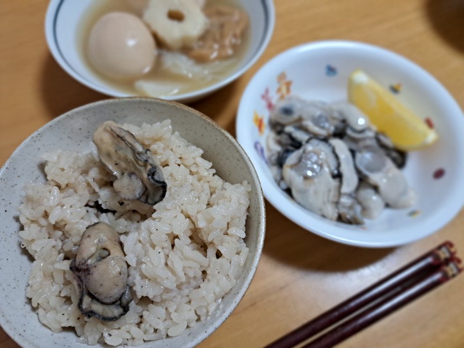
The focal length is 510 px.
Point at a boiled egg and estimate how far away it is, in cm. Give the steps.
Position in the image: (121, 46)
Edges: (93, 25), (151, 68)
Size in the image = √((151 - 93)² + (68 - 25)²) = 72 px
Physical size ≈ 4.6 cm
Depth = focal length · physical size / size in the image = 510 · 4.6 / 72 = 32.6 cm
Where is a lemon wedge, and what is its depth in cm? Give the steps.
Position in the image: (388, 113)
Edges: (349, 78), (427, 145)
Size in the image = √((427 - 349)² + (145 - 78)²) = 103 px
Physical size ≈ 6.6 cm
Depth = focal length · physical size / size in the image = 510 · 6.6 / 103 = 32.7 cm
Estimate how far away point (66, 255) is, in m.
0.234
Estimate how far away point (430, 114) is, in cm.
33.1
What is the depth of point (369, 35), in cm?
38.1
